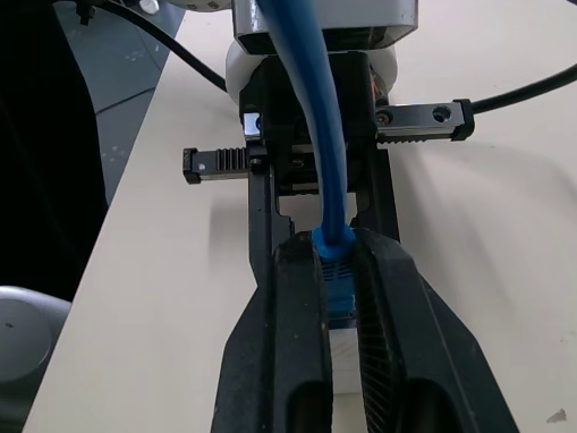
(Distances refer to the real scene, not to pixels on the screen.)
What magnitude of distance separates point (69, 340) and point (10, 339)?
149mm

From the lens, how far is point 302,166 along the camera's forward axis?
0.479ft

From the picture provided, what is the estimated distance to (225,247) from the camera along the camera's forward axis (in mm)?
187

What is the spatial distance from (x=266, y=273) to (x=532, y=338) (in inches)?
4.76

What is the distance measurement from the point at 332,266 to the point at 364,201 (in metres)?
0.05

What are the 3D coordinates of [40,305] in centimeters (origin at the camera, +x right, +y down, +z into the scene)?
(-16.3, 5.8, 29.2)

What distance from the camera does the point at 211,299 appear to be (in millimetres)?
171

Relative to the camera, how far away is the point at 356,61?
5.16 inches

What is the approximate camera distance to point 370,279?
75 millimetres

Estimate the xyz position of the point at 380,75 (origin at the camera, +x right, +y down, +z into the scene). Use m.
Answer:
(0.032, -0.049, 0.154)

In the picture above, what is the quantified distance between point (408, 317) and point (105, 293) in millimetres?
147

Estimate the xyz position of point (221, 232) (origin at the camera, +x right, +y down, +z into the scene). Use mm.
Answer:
(-29, 7, 192)

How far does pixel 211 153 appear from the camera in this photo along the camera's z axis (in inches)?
6.59

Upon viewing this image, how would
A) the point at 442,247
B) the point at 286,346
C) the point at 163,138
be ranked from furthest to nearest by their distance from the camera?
the point at 163,138
the point at 442,247
the point at 286,346

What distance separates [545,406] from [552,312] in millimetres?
36

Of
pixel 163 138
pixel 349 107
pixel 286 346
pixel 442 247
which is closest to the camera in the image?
pixel 286 346

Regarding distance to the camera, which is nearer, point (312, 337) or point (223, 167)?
point (312, 337)

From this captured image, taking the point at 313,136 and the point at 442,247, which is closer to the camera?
the point at 313,136

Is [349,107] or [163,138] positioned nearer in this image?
[349,107]

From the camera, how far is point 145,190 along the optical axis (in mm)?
216

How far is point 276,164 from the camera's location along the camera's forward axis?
144 mm

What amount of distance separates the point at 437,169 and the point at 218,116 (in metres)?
0.12

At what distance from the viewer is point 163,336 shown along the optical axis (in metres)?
0.16
